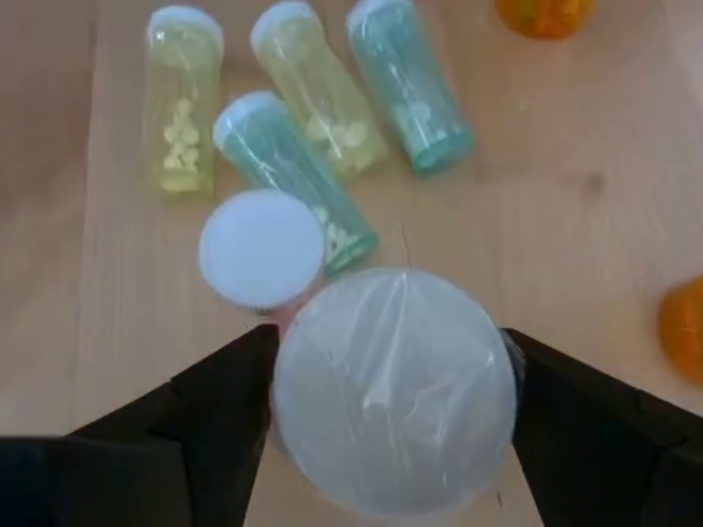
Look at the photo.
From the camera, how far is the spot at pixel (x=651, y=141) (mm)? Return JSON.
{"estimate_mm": 182}
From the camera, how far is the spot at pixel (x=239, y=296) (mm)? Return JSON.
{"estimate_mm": 98}
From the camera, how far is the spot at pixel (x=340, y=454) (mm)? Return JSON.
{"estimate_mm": 84}
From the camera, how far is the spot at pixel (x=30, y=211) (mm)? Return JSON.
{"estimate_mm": 165}
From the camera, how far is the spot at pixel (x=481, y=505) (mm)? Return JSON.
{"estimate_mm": 141}
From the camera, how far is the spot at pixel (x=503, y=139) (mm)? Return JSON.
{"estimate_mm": 180}
